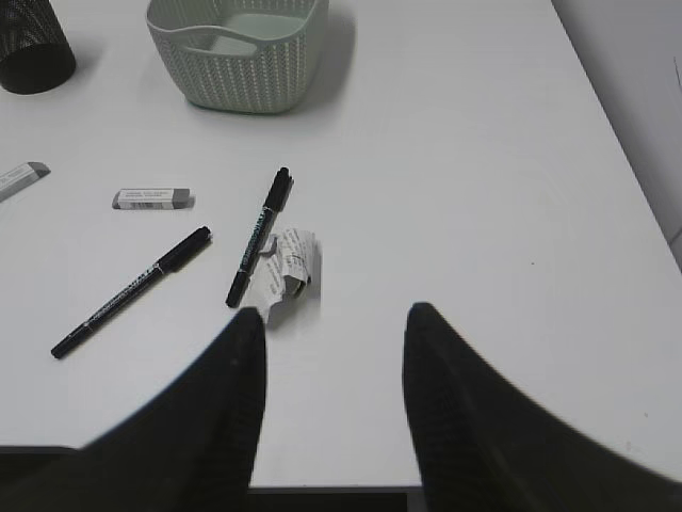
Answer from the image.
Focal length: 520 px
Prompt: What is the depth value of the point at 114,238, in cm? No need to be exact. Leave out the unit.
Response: 42

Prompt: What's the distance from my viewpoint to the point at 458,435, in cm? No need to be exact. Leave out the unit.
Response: 8

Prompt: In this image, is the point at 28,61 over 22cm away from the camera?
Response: Yep

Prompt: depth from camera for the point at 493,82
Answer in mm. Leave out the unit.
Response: 540

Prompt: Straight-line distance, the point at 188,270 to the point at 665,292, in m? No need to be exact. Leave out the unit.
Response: 0.36

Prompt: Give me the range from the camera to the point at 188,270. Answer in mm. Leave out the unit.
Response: 403

